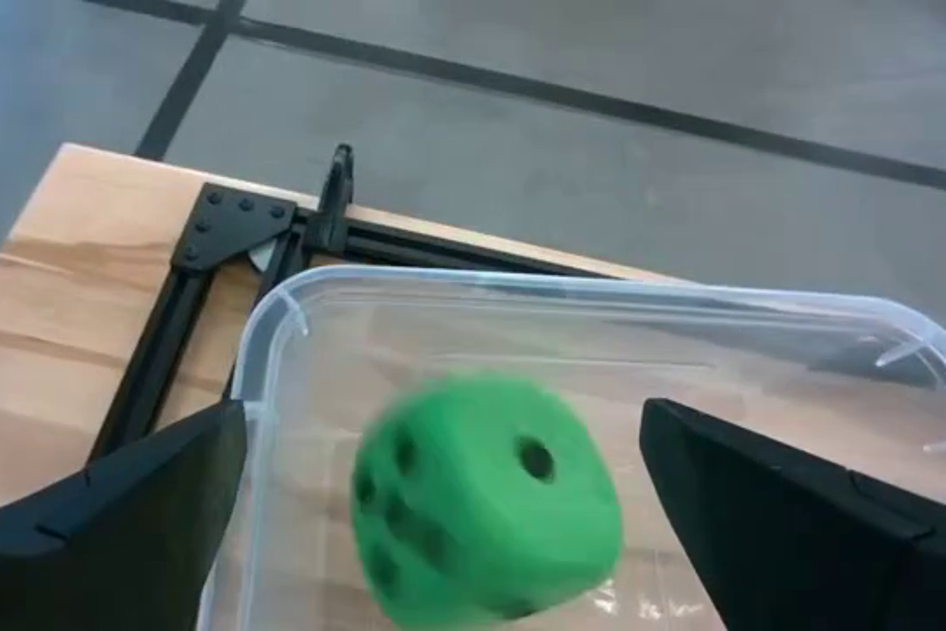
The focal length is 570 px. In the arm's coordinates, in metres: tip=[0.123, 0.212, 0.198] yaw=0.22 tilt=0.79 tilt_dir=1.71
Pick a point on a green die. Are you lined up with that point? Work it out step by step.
Green die: pixel (486, 507)
Where the gripper would land if lowered straight down: (384, 524)
Gap right in the image ~ 0.022 m
Gap up in the image ~ -0.008 m (as if seen from straight overhead; perspective puts the point's pixel above the landing spot)
Image right, in the arm's axes = (cos(yaw), sin(yaw)) = (cos(0.22), sin(0.22)) = (0.976, 0.218)
Image up, in the arm's axes = (-sin(yaw), cos(yaw)) = (-0.218, 0.976)
Move = gap right * image right + gap up * image up = 0.022 * (0.976, 0.218) + (-0.008) * (-0.218, 0.976) = (0.023, -0.003) m
Target = tip + move = (0.123, 0.212) + (0.023, -0.003) = (0.146, 0.209) m
Distance to move = sqrt(0.023**2 + (-0.003)**2) = 0.023 m
Lined up (within 0.02 m)? 0.023 >= 0.02, so no
